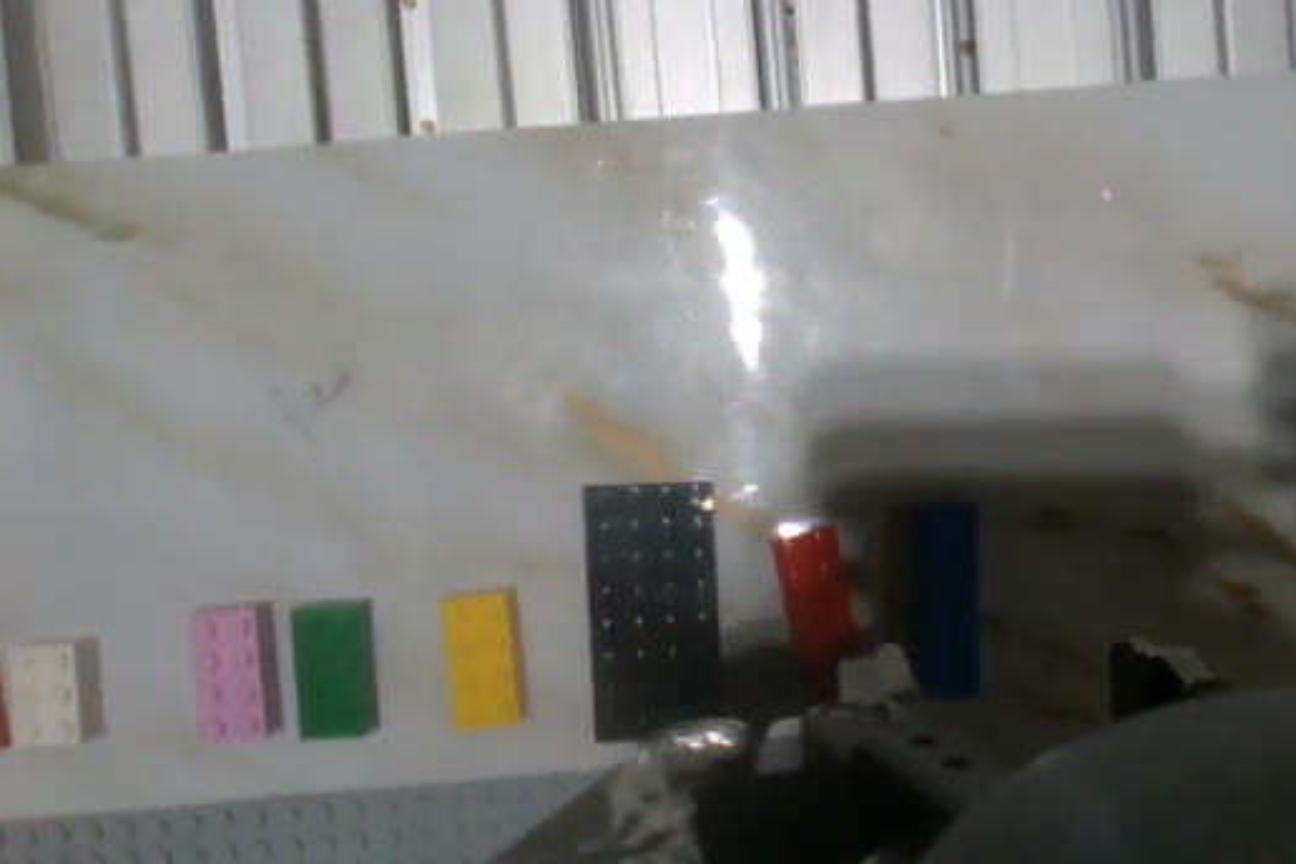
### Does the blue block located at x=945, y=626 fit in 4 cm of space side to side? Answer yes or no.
yes

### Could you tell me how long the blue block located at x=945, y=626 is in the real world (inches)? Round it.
It's about 2 in long.

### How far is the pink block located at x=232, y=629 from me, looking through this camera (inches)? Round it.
Depth: 11 in.

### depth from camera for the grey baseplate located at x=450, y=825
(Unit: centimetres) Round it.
It's about 29 cm away.

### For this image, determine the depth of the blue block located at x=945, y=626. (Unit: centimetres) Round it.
28 cm or so.

